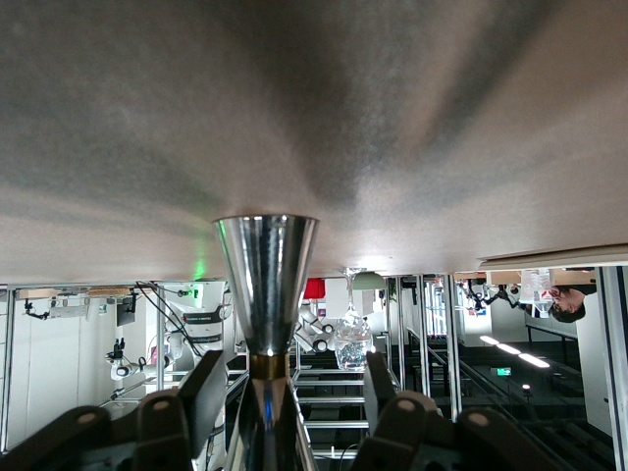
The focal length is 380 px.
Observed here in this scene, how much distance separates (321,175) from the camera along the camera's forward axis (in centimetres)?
8.2

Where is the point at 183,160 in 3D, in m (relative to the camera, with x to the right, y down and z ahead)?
(-0.025, -0.015, 0.069)

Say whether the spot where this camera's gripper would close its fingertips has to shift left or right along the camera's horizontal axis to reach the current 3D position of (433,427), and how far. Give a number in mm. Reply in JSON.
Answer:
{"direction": "right", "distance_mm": 44}

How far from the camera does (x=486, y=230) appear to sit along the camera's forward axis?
0.192 m

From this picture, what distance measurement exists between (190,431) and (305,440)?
0.042 m

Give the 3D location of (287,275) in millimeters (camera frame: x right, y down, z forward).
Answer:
(-11, 13, 134)

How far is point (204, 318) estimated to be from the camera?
1240 millimetres

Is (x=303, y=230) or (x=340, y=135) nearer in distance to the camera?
(x=340, y=135)

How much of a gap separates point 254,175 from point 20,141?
0.040m

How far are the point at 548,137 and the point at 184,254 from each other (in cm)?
26.4

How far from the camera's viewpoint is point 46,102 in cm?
4.6

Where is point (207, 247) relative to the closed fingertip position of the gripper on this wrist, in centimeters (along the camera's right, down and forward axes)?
(-5.8, -5.7, 7.3)

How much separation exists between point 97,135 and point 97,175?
0.023 metres

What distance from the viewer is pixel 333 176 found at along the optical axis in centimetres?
8.3

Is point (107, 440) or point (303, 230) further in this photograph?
point (303, 230)

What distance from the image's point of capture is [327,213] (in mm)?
130

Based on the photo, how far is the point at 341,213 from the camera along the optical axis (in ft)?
0.431

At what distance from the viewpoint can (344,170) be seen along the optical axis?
0.079 m

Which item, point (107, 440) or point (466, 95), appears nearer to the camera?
point (466, 95)

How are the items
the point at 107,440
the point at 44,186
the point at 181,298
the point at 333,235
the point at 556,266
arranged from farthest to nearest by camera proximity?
the point at 181,298
the point at 556,266
the point at 333,235
the point at 107,440
the point at 44,186

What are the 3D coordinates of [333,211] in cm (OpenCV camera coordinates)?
(0.5, -0.9, 12.6)

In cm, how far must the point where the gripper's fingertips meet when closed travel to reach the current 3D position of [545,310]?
176.2

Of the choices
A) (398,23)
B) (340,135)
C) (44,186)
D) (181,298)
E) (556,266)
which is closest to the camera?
(398,23)

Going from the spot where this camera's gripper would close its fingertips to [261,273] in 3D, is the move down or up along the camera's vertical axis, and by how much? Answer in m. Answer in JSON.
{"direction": "up", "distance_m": 0.051}

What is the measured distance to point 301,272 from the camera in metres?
0.140

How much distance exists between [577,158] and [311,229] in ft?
0.276

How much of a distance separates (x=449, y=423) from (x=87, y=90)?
120 mm
